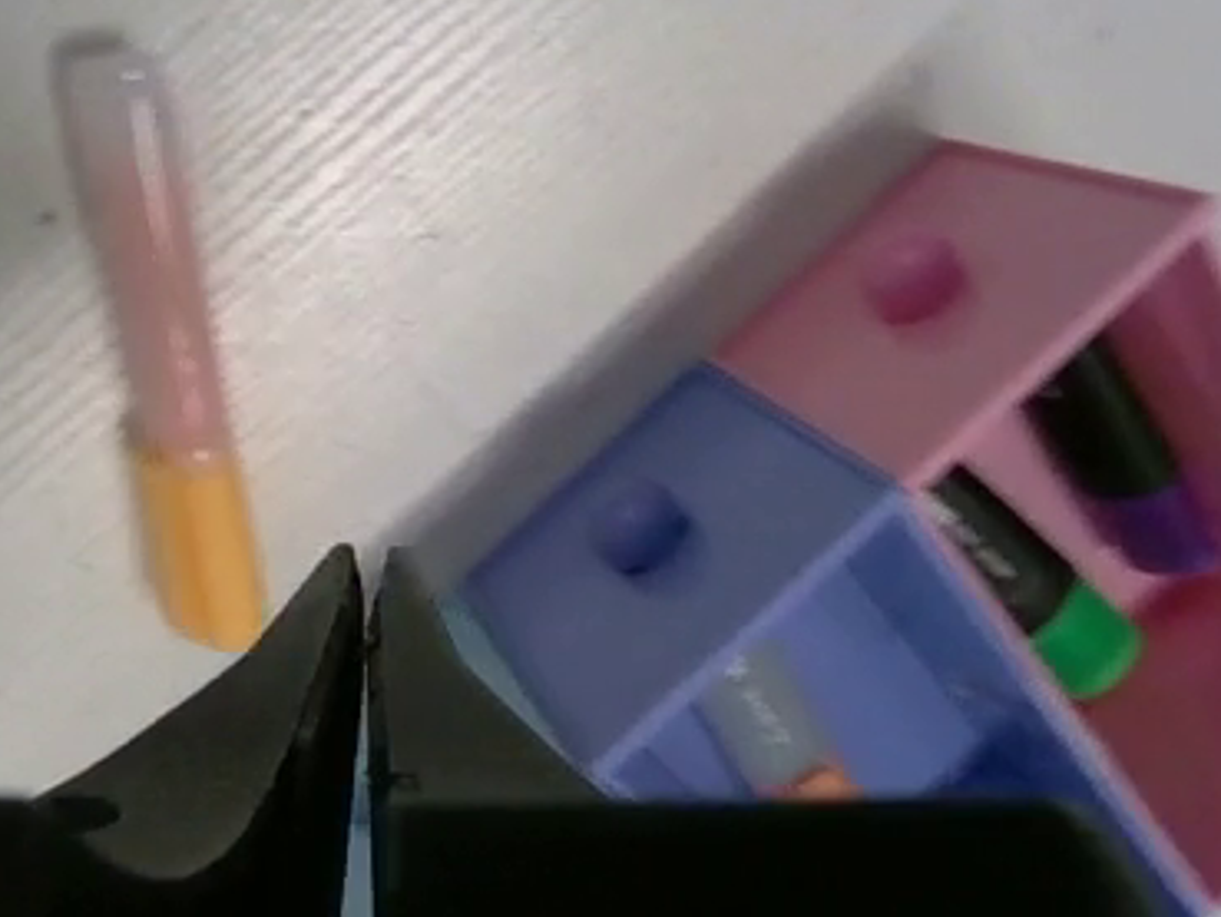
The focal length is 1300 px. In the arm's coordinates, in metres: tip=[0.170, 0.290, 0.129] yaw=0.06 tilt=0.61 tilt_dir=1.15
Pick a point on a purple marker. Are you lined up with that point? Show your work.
Purple marker: at (1100, 432)
Going straight down, the gripper lands at: (206, 315)
Offset right in the image ≈ 0.203 m
Offset up in the image ≈ -0.037 m
Image right, in the arm's axes = (cos(yaw), sin(yaw)) = (cos(0.06), sin(0.06)) = (0.998, 0.060)
Image up, in the arm's axes = (-sin(yaw), cos(yaw)) = (-0.060, 0.998)
Move = offset right × image right + offset up × image up = 0.203 × (0.998, 0.060) + (-0.037) × (-0.060, 0.998) = (0.205, -0.025) m
Goal = tip + move = (0.170, 0.290) + (0.205, -0.025) = (0.375, 0.265) m
Distance to move = √(0.205² + (-0.025)²) = 0.207 m
Lined up (within 0.02 m)? 0.207 ≥ 0.02, so no
